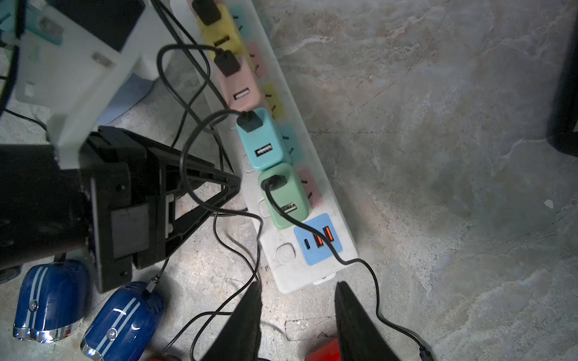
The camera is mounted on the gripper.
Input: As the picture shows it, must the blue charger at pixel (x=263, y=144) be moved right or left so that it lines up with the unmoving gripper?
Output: right
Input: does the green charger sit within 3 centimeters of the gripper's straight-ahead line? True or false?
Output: true
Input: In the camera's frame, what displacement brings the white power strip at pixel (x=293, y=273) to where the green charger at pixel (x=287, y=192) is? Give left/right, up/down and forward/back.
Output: left: 0.4 centimeters, up: 7.0 centimeters, back: 3.9 centimeters
